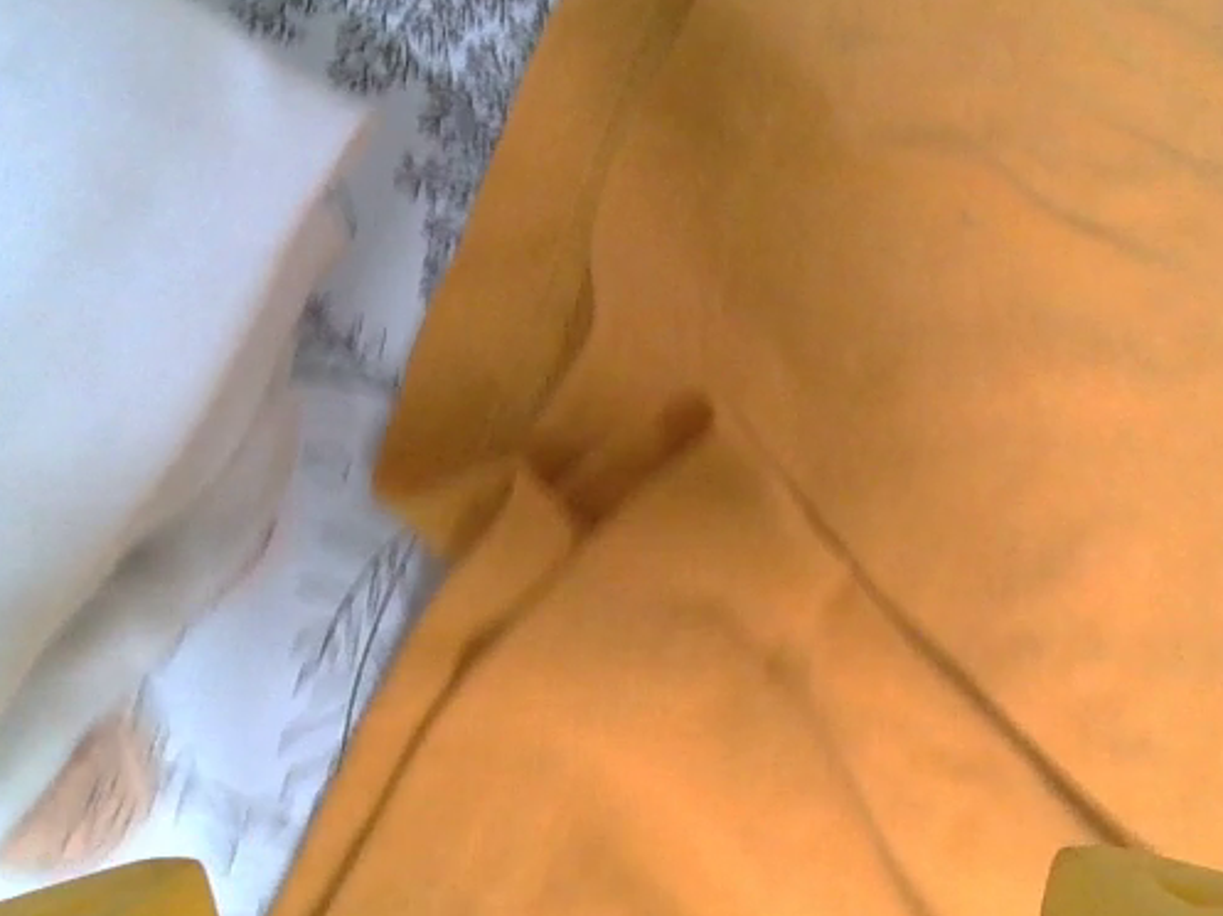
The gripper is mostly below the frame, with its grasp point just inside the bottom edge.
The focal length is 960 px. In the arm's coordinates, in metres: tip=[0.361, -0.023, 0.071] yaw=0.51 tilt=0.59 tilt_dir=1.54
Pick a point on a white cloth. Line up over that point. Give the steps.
White cloth: at (40, 373)
Spot straight below the gripper: (506, 785)
Error right in the picture ≈ -0.055 m
Error up in the picture ≈ 0.051 m
Picture right, in the arm's axes = (cos(yaw), sin(yaw)) = (cos(0.51), sin(0.51)) = (0.873, 0.488)
Picture up, in the arm's axes = (-sin(yaw), cos(yaw)) = (-0.488, 0.873)
Move = error right × picture right + error up × picture up = -0.055 × (0.873, 0.488) + 0.051 × (-0.488, 0.873) = (-0.073, 0.018) m
New position = tip + move = (0.361, -0.023) + (-0.073, 0.018) = (0.288, -0.005) m
Length of the move = √((-0.073)² + 0.018²) = 0.075 m
Lined up before the move (within 0.02 m)? 0.075 ≥ 0.02, so no
